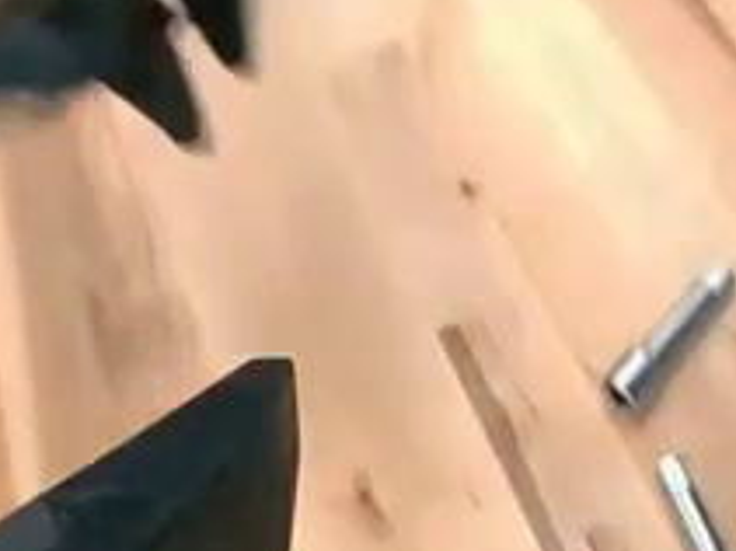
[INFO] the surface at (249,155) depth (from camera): 53 cm
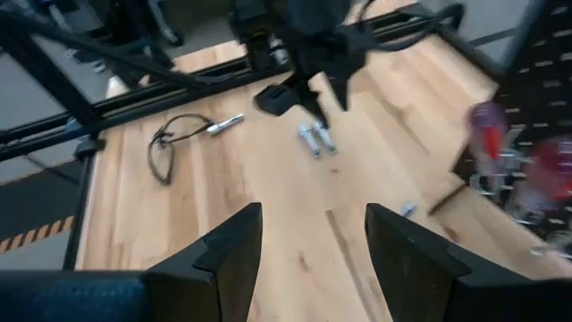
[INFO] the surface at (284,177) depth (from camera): 45 cm
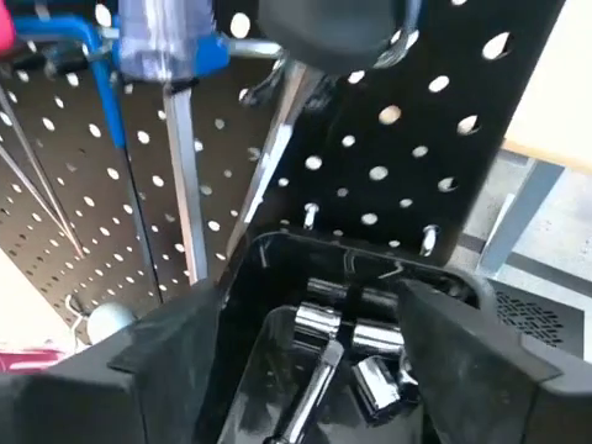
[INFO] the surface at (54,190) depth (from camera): 22 cm
